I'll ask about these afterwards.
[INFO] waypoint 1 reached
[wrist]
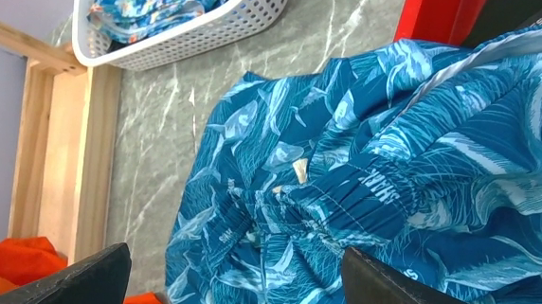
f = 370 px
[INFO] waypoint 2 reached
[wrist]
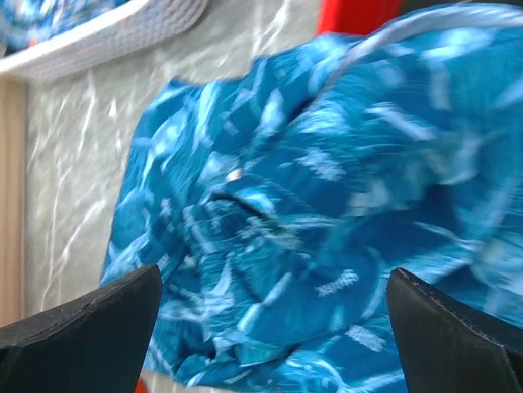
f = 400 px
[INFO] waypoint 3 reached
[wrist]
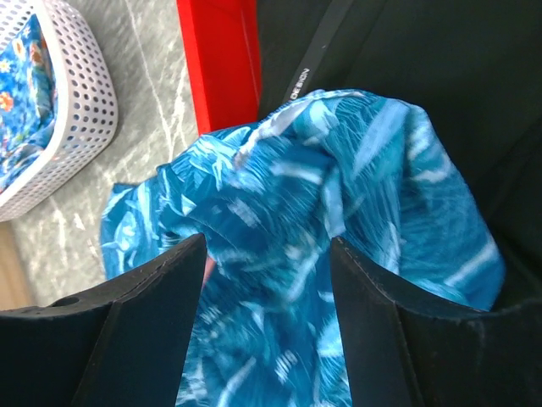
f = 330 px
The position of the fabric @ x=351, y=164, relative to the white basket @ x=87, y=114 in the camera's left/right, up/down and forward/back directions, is 239 mm to the right, 74 mm down and 186 mm back.
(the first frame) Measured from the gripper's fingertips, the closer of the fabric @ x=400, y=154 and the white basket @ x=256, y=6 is the fabric.
